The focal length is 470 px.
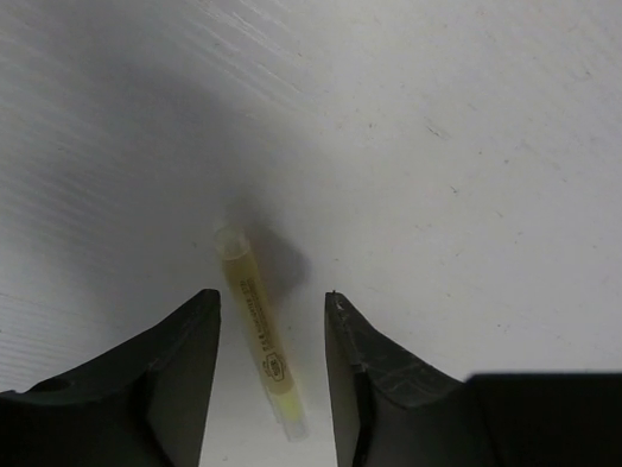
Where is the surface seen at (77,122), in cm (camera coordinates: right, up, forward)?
(-6.2, 2.9, 12.1)

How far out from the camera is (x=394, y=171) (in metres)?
0.153

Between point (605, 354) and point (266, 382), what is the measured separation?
18.4 cm

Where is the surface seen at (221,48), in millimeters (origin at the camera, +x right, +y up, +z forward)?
(-23, 47, 119)

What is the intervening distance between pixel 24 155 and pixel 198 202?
0.161 ft

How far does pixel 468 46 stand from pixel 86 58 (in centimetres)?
10.2

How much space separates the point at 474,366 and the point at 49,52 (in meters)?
0.216

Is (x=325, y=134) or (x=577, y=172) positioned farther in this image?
(x=577, y=172)

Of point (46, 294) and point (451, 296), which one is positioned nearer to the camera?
point (46, 294)

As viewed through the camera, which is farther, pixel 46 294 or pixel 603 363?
pixel 603 363

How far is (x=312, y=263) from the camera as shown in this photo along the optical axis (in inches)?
6.59

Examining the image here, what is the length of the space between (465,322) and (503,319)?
1.9 centimetres

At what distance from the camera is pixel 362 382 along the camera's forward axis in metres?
0.077

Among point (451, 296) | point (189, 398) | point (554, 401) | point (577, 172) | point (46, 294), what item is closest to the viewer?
point (554, 401)

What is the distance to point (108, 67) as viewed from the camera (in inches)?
4.52

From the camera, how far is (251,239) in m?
0.155

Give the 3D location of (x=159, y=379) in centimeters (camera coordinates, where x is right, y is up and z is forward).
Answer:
(-2.6, -2.5, 7.7)

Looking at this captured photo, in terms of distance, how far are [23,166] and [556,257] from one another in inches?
7.68

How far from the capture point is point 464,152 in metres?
0.154

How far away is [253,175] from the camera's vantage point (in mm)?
142

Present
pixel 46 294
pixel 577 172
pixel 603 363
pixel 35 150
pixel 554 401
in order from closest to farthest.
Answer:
1. pixel 554 401
2. pixel 35 150
3. pixel 46 294
4. pixel 577 172
5. pixel 603 363

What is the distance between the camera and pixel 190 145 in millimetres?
132

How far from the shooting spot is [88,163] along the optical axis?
0.419 feet
